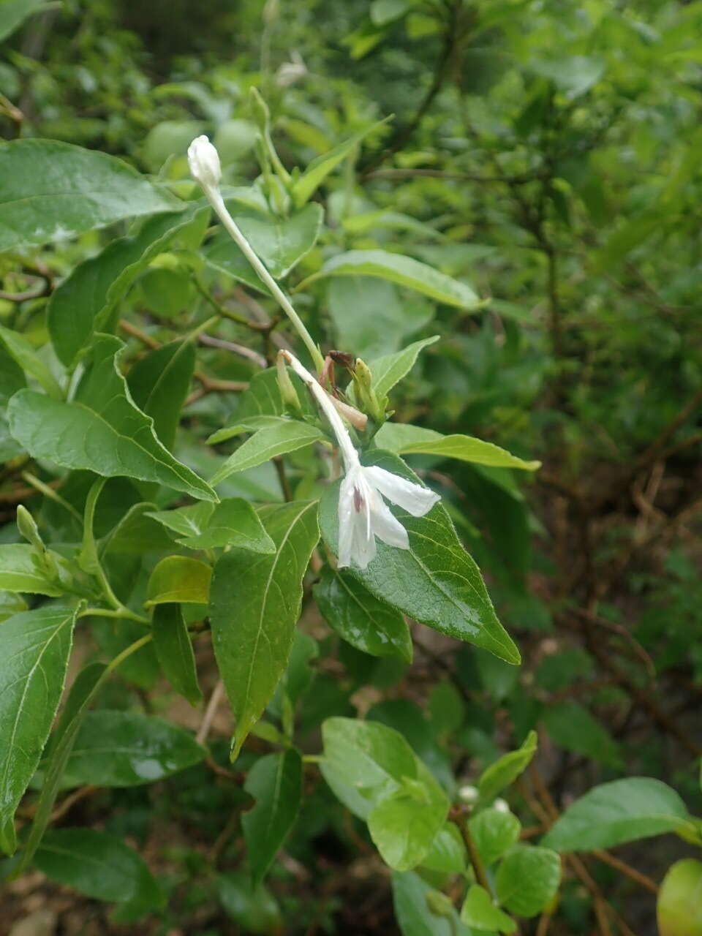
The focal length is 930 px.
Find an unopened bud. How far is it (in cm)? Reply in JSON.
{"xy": [287, 385], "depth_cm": 19.3}
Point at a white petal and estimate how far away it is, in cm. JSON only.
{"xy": [401, 491], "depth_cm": 16.9}
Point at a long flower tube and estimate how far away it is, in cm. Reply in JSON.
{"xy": [213, 194], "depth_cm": 20.2}
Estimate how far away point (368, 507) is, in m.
0.17
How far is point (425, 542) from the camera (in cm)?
17.8
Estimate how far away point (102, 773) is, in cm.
26.1
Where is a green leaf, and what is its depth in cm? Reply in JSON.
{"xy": [260, 610], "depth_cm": 18.6}
